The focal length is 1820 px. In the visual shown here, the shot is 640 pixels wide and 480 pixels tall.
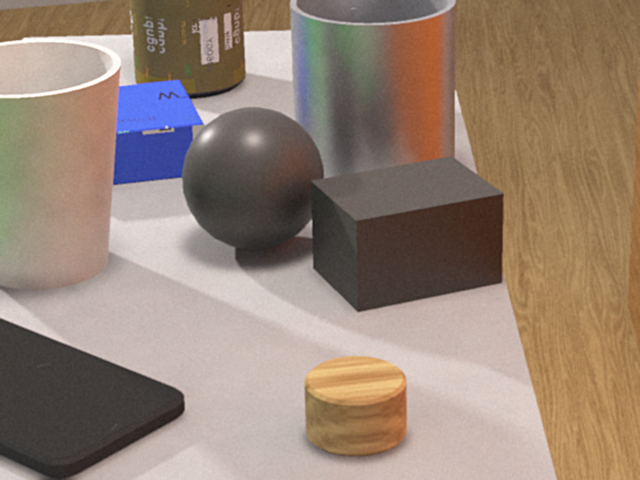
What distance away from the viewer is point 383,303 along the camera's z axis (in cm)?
79.7

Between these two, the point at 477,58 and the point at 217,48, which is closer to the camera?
the point at 217,48

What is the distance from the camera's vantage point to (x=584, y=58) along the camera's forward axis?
384.0cm

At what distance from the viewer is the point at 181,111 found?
954 millimetres

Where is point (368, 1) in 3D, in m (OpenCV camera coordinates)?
(0.025, -0.123, 0.940)

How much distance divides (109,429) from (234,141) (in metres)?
0.184

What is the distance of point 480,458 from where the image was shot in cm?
67.6

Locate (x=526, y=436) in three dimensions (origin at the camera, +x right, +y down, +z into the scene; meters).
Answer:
(0.078, 0.075, 0.690)

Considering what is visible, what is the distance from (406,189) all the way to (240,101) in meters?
0.269

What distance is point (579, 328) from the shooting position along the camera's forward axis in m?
2.667

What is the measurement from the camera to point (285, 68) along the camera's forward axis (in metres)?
1.110

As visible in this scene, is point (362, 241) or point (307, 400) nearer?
point (307, 400)

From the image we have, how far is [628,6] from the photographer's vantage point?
13.739ft

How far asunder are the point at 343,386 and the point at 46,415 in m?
0.116

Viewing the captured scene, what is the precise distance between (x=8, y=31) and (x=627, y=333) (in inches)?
77.56

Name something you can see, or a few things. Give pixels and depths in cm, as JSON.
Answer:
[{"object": "mug", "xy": [374, 80], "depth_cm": 87.4}, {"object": "cylinder", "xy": [355, 406], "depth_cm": 66.9}]

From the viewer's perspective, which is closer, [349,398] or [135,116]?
[349,398]

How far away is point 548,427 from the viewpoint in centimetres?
240.0
